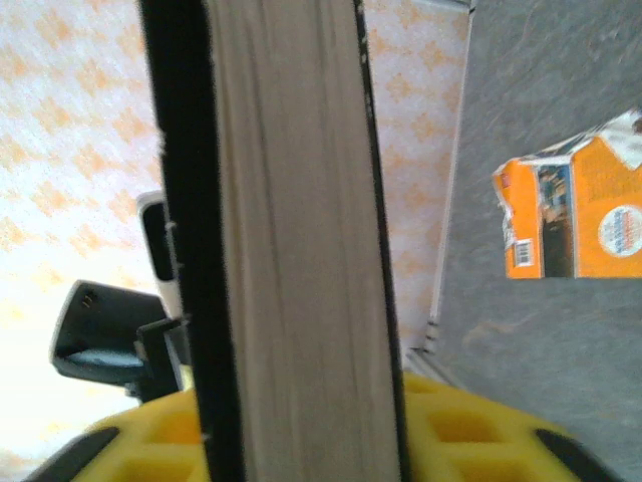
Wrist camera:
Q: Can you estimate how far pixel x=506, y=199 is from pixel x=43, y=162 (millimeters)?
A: Around 754 mm.
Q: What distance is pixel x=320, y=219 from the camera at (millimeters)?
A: 55 mm or so.
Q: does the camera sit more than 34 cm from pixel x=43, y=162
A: yes
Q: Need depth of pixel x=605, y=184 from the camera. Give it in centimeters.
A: I'd estimate 40.0 cm.
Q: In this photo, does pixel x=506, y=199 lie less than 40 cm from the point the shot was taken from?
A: no
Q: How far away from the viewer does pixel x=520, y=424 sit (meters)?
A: 0.065 m, roughly.
